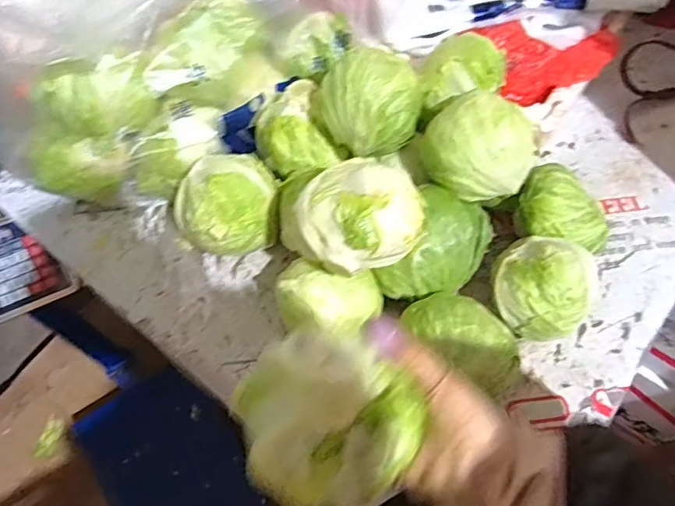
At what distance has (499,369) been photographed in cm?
49.9

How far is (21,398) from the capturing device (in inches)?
51.89

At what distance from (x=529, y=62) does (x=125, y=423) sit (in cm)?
104.6

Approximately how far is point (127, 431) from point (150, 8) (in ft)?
3.043

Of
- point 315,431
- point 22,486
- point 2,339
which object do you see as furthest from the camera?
point 2,339

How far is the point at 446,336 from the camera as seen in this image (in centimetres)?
49.7

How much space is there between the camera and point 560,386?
22.77 inches

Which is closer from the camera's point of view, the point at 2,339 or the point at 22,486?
the point at 22,486

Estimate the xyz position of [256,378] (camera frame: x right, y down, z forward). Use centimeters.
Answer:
(-4.8, 7.4, 32.3)

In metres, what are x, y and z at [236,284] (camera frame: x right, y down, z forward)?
(-0.115, 0.036, 0.624)

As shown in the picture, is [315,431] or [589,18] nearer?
[315,431]

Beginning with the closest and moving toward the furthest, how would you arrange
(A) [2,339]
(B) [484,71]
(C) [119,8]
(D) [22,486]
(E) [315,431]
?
(E) [315,431]
(C) [119,8]
(B) [484,71]
(D) [22,486]
(A) [2,339]

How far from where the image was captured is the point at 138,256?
2.071 feet

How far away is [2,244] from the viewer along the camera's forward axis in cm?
80.2

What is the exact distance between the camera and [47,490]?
122.9 cm

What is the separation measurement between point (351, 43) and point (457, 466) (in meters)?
0.522

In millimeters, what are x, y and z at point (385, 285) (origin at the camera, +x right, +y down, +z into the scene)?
(50, 34, 573)

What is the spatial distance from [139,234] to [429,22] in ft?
1.507

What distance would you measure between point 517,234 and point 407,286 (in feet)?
0.590

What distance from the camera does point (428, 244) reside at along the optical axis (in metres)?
0.547

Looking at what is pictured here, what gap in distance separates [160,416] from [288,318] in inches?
31.64

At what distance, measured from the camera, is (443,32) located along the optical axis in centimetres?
71.0

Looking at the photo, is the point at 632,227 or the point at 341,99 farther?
the point at 632,227
